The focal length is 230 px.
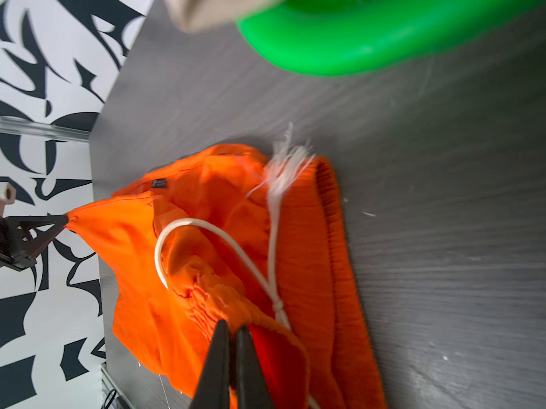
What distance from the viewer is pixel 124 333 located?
0.37 metres

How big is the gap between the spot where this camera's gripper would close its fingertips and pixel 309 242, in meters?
0.09

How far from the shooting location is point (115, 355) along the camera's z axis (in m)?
0.56

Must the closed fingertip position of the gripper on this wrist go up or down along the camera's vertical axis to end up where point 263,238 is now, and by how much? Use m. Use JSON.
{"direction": "up", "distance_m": 0.026}

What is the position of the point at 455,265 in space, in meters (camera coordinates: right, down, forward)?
(0.092, 0.030, 0.133)

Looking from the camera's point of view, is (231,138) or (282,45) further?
(231,138)

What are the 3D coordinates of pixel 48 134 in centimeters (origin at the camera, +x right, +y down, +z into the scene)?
(-73.5, -21.6, 65.6)

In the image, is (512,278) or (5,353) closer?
(512,278)

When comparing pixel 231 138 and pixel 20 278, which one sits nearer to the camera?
pixel 231 138

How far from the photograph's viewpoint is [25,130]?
0.61 meters

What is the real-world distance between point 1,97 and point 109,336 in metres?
0.67

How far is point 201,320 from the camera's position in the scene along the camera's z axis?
11.5cm

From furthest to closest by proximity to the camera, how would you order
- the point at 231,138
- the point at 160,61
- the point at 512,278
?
the point at 160,61
the point at 231,138
the point at 512,278

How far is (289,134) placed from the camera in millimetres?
196

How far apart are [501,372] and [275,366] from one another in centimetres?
10.6

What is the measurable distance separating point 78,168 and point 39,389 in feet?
2.08

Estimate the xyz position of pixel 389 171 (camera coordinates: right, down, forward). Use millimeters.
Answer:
(69, -18, 151)

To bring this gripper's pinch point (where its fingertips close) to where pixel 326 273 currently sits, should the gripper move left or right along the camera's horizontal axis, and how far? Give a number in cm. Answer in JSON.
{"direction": "right", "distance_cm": 5.0}

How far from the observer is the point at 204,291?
11.4 centimetres

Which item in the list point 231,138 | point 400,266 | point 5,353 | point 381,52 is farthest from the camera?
point 5,353

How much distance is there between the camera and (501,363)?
4.87 inches

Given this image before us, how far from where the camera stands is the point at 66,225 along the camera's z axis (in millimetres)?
370

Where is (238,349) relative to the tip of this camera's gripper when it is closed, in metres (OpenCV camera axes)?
(0.002, -0.005, -0.015)

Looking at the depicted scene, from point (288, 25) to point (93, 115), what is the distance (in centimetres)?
85.1

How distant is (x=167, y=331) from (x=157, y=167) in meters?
0.24

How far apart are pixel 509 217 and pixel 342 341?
0.355 ft

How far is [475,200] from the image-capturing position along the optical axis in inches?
5.05
